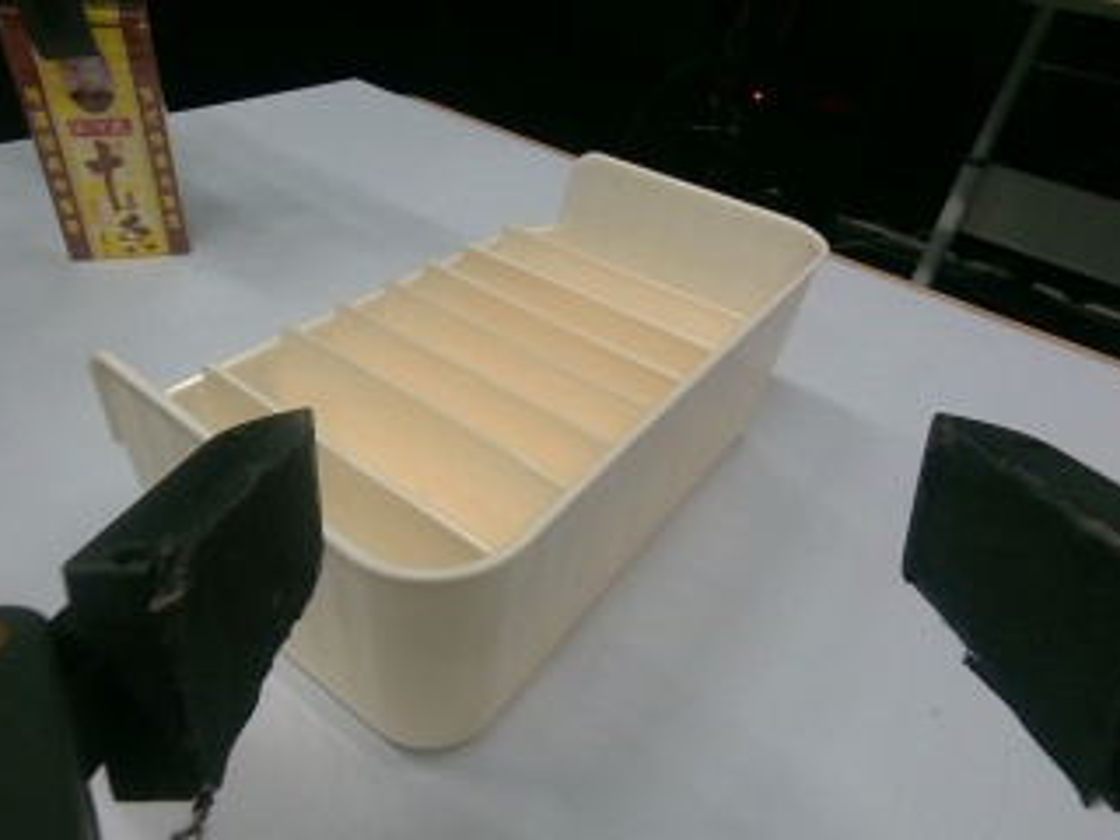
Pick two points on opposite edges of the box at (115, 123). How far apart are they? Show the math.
Physical size ≈ 6.0 cm
Edges: (32, 139), (162, 114)
Size in the image = √((162 − 32)² + (139 − 114)²) = 132 px
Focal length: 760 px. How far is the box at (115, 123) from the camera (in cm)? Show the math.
Depth = focal length × physical size / size in the image = 760 × 6.0 / 132 = 34.5 cm
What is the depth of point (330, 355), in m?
0.27
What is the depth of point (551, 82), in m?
1.70
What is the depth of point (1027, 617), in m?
0.07
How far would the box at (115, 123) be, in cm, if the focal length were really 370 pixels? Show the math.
Depth = focal length × physical size / size in the image = 370 × 6.0 / 132 = 16.8 cm
